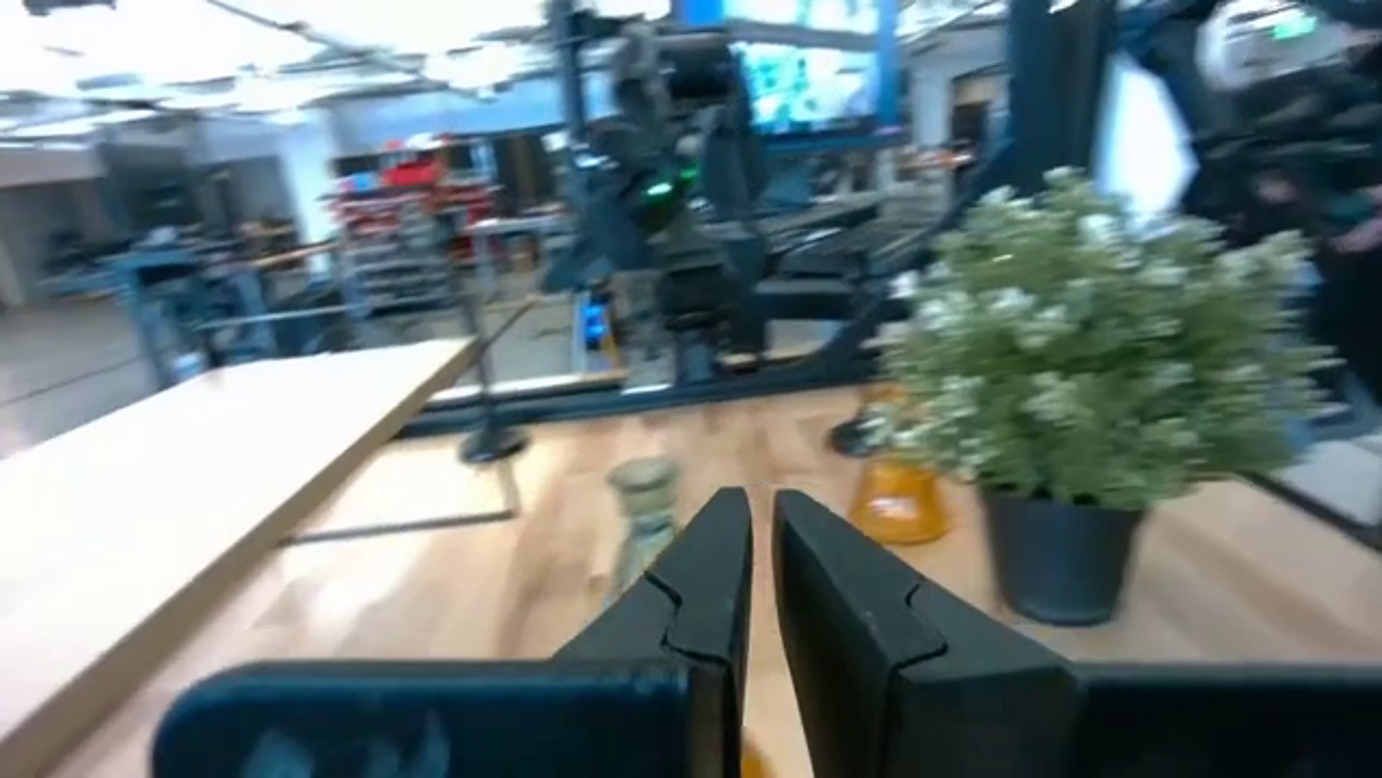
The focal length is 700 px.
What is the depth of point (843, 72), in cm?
138.9
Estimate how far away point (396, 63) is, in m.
3.476
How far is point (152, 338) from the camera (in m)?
3.314
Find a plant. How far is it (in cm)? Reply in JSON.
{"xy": [1102, 364], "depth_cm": 28.9}
